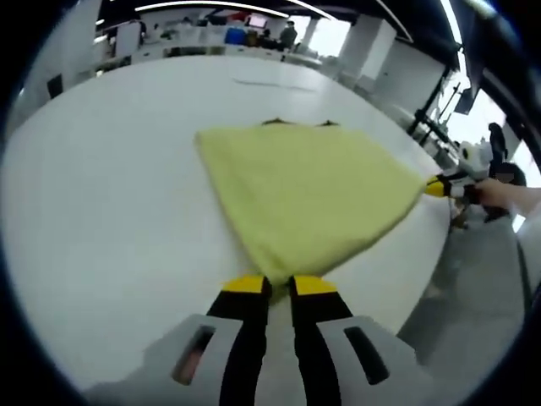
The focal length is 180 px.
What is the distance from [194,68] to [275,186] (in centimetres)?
59.8

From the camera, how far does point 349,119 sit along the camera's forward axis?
0.42 metres

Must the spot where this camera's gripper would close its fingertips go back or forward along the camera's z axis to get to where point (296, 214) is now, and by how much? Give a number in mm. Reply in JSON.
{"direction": "forward", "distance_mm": 40}

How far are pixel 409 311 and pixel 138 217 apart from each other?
0.28 m

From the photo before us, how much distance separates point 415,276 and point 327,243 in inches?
5.42

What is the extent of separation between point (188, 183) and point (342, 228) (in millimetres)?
157

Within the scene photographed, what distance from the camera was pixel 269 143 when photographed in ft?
0.73

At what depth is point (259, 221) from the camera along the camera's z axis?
15.0 centimetres

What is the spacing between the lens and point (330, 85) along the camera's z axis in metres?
0.74

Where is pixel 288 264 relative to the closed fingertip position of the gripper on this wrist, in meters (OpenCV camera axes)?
(0.011, -0.001, 0.005)

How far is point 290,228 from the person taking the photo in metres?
0.15

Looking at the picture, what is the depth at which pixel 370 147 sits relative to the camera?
0.32 m

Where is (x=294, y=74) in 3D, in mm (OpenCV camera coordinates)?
(77, -556, 666)

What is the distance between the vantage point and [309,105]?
39.8 cm

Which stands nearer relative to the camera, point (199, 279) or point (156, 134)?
point (199, 279)

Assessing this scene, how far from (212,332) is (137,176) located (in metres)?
0.17

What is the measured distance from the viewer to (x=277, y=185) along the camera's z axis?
0.18m

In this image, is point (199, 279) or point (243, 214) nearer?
point (199, 279)

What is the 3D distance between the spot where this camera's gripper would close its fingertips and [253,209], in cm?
5.5

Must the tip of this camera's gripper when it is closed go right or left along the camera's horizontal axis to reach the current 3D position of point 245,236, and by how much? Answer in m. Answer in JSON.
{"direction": "left", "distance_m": 0.022}

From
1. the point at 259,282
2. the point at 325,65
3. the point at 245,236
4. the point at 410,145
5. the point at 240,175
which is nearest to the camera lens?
the point at 259,282

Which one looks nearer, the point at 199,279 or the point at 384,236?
the point at 199,279

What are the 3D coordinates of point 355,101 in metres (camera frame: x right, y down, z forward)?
(0.335, -0.415, 0.638)

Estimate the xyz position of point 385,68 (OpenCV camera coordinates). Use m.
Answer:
(2.962, -3.540, 3.247)

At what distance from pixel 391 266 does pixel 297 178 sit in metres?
0.15

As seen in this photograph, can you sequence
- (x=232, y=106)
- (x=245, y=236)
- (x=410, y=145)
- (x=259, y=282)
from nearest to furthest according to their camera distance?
(x=259, y=282) < (x=245, y=236) < (x=232, y=106) < (x=410, y=145)

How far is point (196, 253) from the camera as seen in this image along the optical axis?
0.397ft
